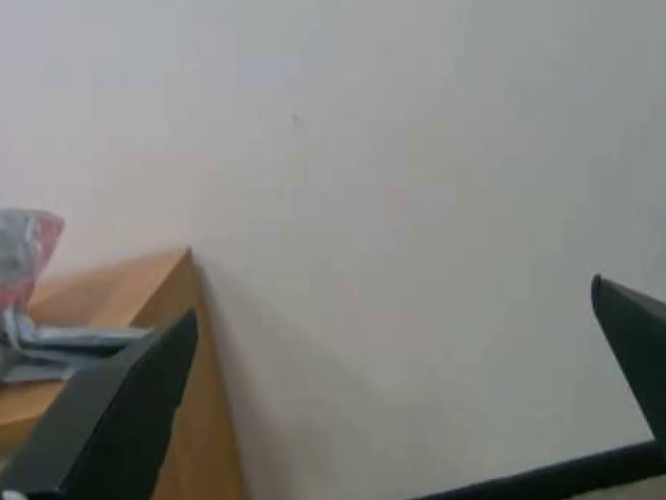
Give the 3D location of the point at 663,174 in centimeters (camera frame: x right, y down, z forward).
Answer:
(47.5, -8.2, 67.5)

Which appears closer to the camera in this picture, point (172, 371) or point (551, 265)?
point (172, 371)

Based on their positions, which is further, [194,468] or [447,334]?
[447,334]

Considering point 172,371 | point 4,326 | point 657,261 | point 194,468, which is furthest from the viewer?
point 657,261

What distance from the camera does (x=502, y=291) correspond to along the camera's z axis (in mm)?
717

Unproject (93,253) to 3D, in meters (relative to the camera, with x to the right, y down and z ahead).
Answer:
(-0.340, 0.004, 0.713)

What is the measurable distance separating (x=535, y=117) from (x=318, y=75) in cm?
30.1

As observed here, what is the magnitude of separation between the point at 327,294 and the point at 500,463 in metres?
0.358

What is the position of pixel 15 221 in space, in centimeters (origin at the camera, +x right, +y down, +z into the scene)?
(-32.8, -2.2, 52.0)

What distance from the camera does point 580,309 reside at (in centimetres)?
72.2

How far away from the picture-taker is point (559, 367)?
0.743 metres

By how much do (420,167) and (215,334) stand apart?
353 mm

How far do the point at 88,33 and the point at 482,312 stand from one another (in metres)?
0.615

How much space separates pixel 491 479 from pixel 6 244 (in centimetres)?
71.3

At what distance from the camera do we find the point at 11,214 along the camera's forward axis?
0.529 meters

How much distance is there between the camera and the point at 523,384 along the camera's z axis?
0.750 m

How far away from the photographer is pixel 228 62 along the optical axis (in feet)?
2.150

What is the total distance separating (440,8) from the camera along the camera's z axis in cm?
63.5

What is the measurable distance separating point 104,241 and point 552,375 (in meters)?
0.687

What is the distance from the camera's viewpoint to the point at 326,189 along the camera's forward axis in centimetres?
68.9

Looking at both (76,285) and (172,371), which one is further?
(76,285)

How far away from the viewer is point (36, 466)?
7.6cm

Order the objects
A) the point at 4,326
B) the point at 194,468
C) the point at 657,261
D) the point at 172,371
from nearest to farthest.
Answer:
the point at 172,371 < the point at 4,326 < the point at 194,468 < the point at 657,261
